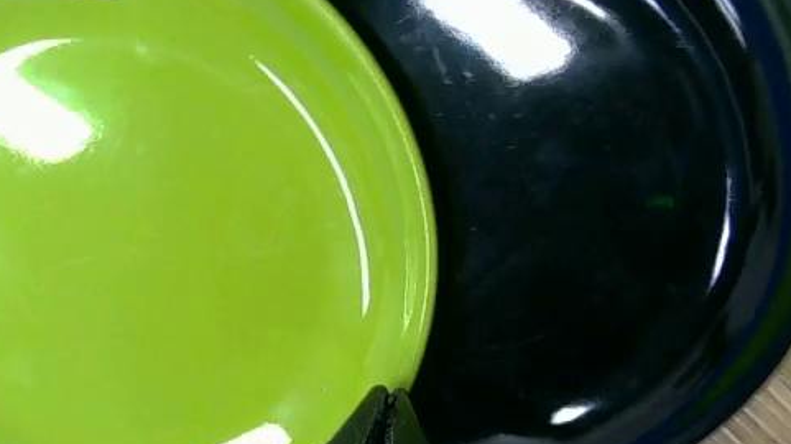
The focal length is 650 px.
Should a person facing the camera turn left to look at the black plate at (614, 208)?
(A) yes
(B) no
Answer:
A
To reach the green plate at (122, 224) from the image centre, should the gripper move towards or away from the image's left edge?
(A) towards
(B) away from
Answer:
A
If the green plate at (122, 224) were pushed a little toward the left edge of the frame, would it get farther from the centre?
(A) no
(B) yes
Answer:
B
